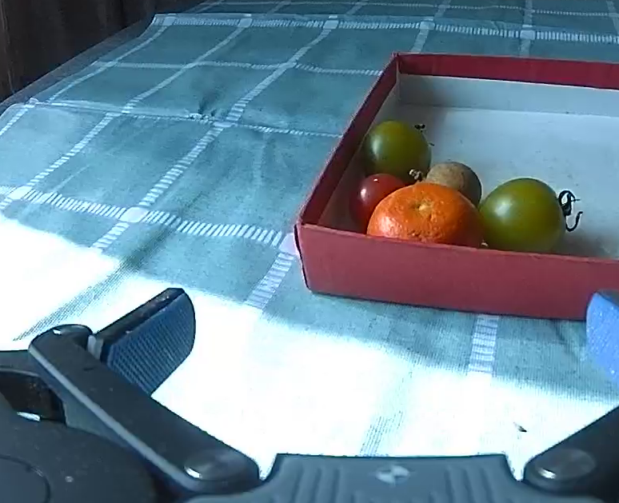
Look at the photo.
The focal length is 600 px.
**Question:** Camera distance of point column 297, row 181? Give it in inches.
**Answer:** 12.3 inches

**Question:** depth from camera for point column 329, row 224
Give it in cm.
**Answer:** 25.1 centimeters

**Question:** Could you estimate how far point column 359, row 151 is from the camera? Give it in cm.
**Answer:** 29.2 centimeters

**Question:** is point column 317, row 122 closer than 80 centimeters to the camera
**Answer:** yes

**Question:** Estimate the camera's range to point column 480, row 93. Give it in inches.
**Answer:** 13.8 inches

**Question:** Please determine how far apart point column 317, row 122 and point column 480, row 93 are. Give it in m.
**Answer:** 0.104 meters

